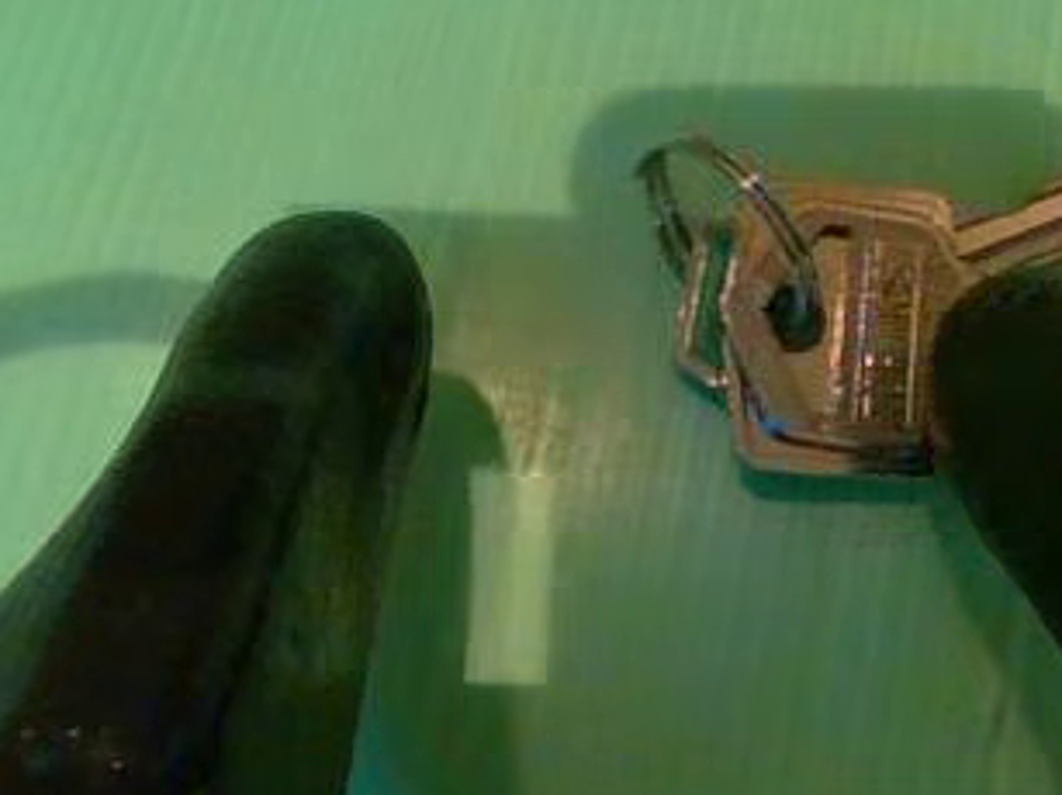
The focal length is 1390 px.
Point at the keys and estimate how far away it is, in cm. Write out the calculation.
Position in the image: (863, 309)
Edges: (926, 469), (928, 192)
Size in pixels = sqrt((928 - 926)^2 + (469 - 192)^2) = 277 px
True size: about 2.2 cm
Depth = focal length * true size / size in pixels = 1390 * 2.2 / 277 = 11.0 cm
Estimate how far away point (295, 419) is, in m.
0.07
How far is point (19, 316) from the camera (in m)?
0.12
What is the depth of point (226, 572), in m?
0.06
